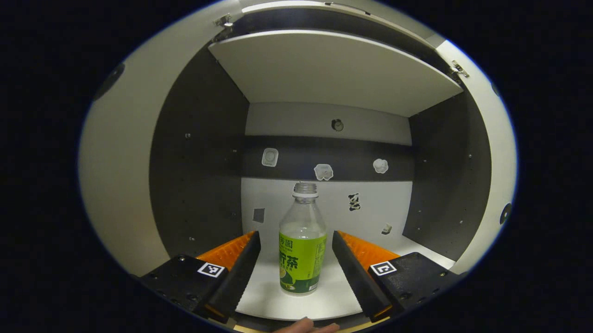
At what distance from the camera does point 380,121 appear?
As far as I can tell, point 380,121 is 13.7 in from the camera.
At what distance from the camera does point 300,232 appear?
As far as I can tell, point 300,232 is 6.1 in from the camera.
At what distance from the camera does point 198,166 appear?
As far as I can tell, point 198,166 is 6.9 in from the camera.
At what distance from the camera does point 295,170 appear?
As far as I can tell, point 295,170 is 13.1 in from the camera.
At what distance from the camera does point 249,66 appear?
As far as I can tell, point 249,66 is 7.9 in from the camera.
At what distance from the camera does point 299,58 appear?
As far as I can tell, point 299,58 is 7.3 in from the camera.
